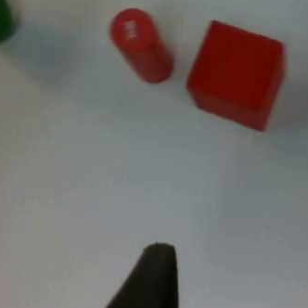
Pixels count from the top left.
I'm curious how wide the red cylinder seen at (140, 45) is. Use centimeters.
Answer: I'd say 2.6 centimeters.
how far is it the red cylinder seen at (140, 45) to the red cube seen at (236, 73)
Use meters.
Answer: About 0.060 meters apart.
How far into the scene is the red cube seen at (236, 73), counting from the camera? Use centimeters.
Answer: I'd say 33.7 centimeters.
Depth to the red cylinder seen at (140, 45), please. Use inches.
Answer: Depth: 13.3 inches.
